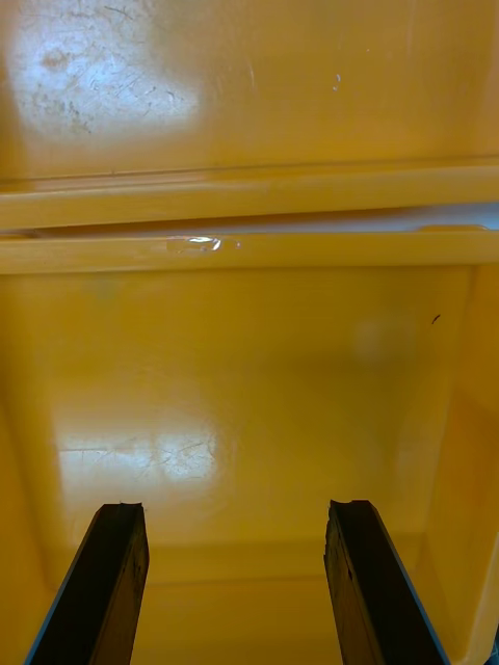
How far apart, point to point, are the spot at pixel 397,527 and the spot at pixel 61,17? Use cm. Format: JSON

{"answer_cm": 38.9}

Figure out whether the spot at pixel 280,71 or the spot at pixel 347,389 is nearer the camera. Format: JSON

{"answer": "spot at pixel 280,71"}

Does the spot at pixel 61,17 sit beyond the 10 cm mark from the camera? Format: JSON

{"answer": true}

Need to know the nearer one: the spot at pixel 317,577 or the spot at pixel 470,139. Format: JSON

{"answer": "spot at pixel 470,139"}

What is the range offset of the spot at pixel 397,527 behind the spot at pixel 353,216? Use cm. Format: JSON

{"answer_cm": 9.2}

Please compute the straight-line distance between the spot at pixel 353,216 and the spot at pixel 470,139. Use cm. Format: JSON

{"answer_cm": 7.6}

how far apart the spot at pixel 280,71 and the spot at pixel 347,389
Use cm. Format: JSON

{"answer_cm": 19.1}

